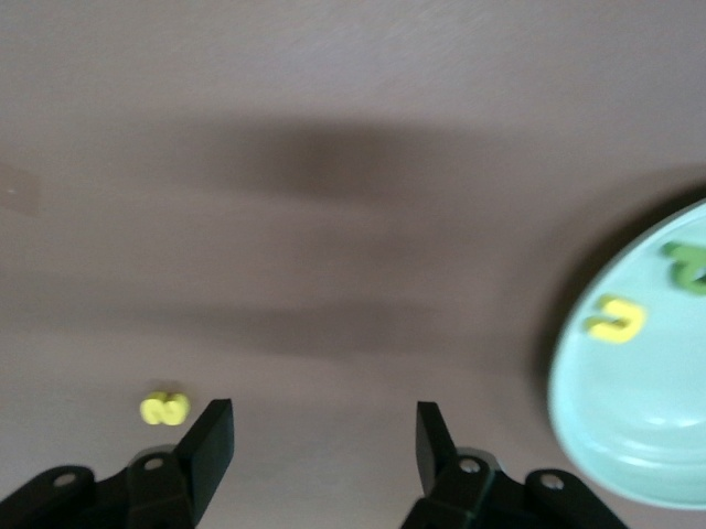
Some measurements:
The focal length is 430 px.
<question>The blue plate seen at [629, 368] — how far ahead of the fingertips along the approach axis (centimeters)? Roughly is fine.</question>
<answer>7 centimeters.</answer>
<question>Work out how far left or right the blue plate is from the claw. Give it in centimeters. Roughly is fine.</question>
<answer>Right: 17 centimeters.</answer>
